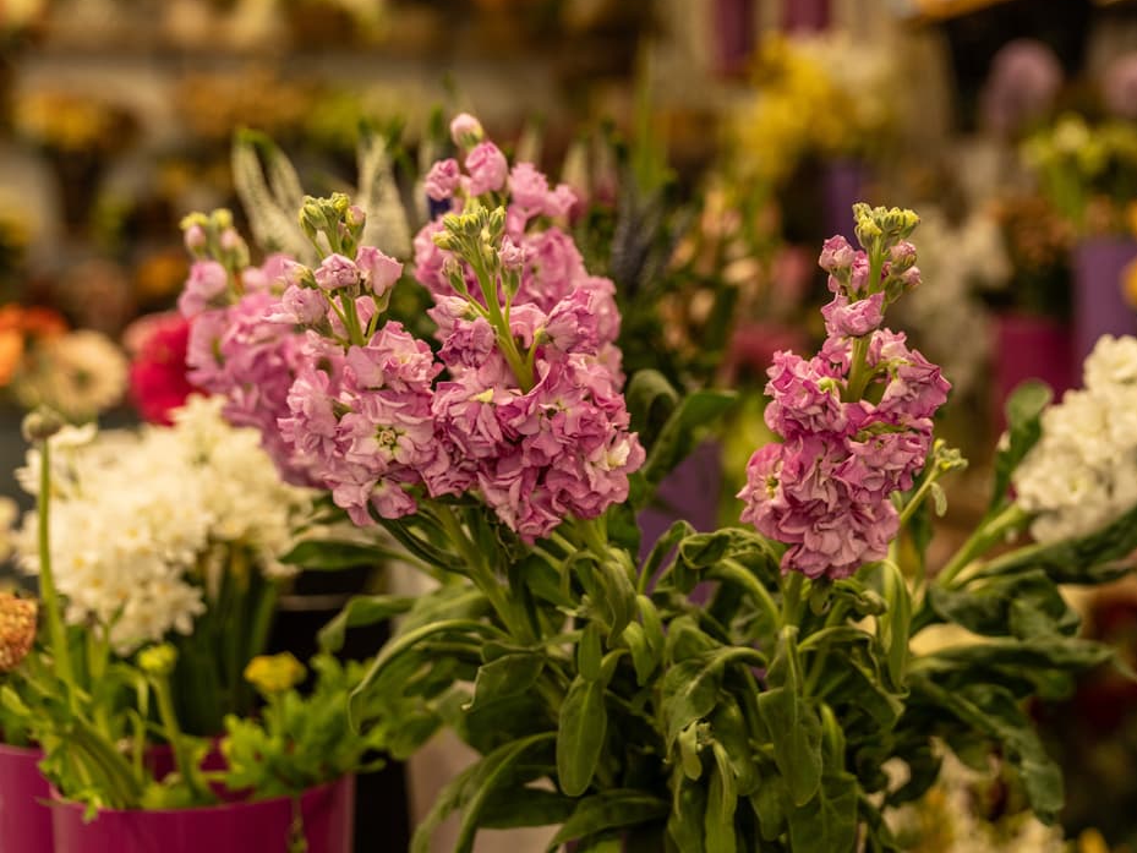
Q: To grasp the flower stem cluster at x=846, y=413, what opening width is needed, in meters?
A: 0.100 meters
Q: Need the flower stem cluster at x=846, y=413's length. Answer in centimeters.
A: 18.8 centimeters
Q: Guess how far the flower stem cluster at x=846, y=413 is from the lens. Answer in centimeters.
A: 120.8 centimeters
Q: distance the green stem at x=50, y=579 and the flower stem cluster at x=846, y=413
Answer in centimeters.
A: 49.5 centimeters
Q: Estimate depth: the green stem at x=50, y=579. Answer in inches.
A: 54.5 inches
